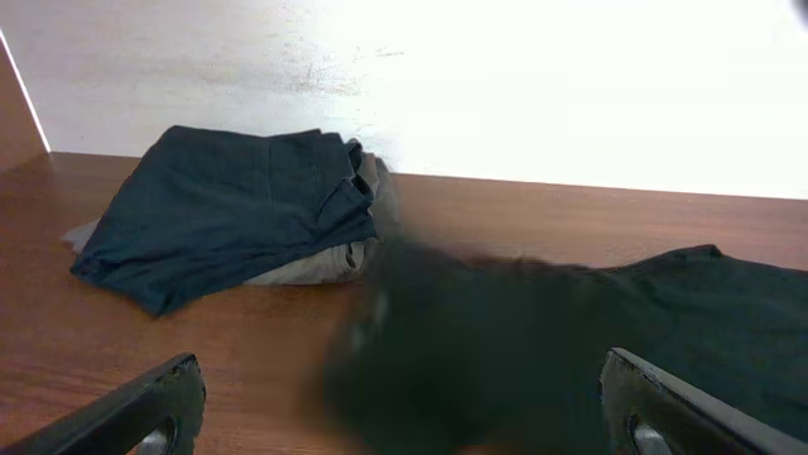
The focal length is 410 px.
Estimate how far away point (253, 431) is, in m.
0.259
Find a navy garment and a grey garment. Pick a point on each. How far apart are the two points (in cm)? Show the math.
Navy garment: at (234, 202), depth ≈ 39.9 cm
Grey garment: at (332, 266), depth ≈ 36.9 cm
Difference in the image plane ≈ 11.8 cm
Depth difference = 39.9 - 36.9 = 3.0 cm
Total distance = sqrt(difference in the image plane^2 + depth difference^2) = sqrt(11.8^2 + 3.0^2) = 12.2 cm
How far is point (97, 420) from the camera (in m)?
0.064
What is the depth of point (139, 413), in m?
0.073
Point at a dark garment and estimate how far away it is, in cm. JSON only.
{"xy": [467, 365], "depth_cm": 30.9}
